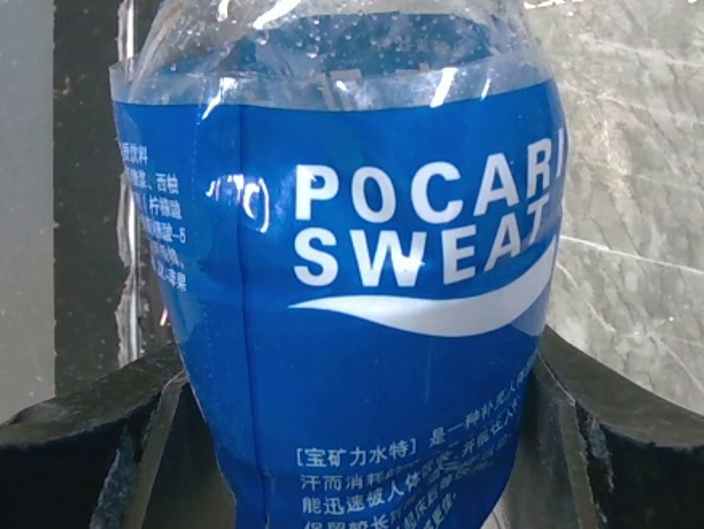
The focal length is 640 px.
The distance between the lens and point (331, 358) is sixty-eight millimetres.
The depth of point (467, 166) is sixty-three millimetres.
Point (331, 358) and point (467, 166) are twenty-five millimetres apart.
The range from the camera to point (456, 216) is sixty-four millimetres.
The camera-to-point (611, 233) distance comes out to three hundred nine millimetres.
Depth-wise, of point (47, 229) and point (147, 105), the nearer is point (147, 105).
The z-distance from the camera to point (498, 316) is seventy-two millimetres.
